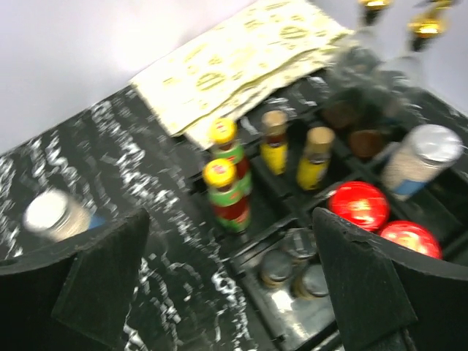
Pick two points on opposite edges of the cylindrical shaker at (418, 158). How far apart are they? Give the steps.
Physical span ≈ 6.2 cm
Opposite edges: (402, 142), (436, 175)
Apparent span = √((436 - 402)² + (175 - 142)²) = 47 px
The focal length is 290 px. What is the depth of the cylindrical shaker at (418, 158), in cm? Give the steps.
Depth = focal length × physical span / apparent span = 290 × 6.2 / 47 = 38.3 cm
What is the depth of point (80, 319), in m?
0.083
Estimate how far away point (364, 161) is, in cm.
52.2
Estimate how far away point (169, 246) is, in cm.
49.8
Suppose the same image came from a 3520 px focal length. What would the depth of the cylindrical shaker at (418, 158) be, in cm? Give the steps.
Depth = focal length × physical span / apparent span = 3520 × 6.2 / 47 = 464.3 cm
